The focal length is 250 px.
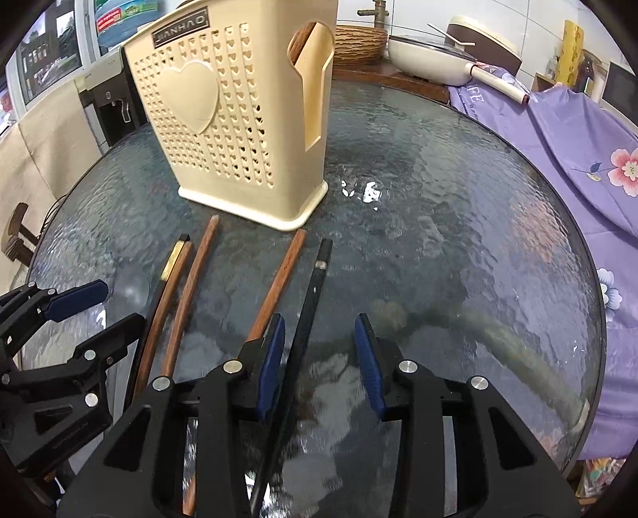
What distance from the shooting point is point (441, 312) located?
13.4 cm

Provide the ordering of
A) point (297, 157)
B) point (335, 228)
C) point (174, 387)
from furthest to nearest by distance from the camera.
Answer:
1. point (335, 228)
2. point (297, 157)
3. point (174, 387)

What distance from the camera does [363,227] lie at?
0.174 m

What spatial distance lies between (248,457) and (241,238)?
13.9 cm

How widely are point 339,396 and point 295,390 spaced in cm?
2.2

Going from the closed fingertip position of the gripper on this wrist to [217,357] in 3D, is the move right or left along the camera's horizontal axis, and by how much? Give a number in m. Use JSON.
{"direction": "left", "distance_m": 0.056}

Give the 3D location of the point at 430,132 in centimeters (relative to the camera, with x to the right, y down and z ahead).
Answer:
(15.9, -17.7, 28.8)

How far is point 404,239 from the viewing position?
16.7 centimetres

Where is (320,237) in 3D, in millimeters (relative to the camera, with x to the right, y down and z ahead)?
(1, -14, 168)

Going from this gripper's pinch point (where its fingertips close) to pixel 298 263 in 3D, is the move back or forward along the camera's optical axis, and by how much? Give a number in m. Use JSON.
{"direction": "forward", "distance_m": 0.026}

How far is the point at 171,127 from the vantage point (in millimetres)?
136

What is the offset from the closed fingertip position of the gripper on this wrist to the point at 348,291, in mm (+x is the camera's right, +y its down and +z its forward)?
(17, -17, 15)

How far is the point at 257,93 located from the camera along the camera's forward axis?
0.094 m

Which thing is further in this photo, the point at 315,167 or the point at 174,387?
the point at 315,167

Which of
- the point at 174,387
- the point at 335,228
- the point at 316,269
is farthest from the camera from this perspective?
the point at 335,228

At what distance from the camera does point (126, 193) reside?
21.5cm

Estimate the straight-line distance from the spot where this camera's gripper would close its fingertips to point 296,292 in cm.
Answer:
2.5

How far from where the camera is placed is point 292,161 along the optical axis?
13.1 cm

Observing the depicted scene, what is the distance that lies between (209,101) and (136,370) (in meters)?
0.159

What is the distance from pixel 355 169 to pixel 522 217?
186mm

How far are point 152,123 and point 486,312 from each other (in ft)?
0.916

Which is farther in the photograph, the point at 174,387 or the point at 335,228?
the point at 335,228

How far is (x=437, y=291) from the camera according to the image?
0.468 feet

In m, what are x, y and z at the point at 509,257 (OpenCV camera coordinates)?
(0.158, 0.000, 0.159)

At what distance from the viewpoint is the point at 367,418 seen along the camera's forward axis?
0.100 meters

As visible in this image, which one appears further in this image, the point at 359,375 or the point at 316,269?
the point at 316,269
